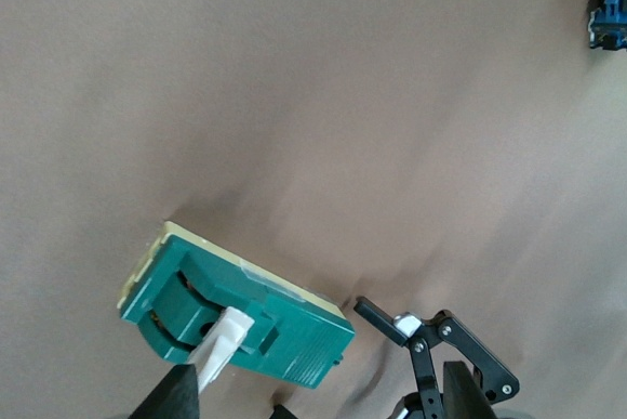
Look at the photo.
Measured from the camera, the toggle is sixteen centimetres away.
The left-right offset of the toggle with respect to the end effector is four centimetres left.
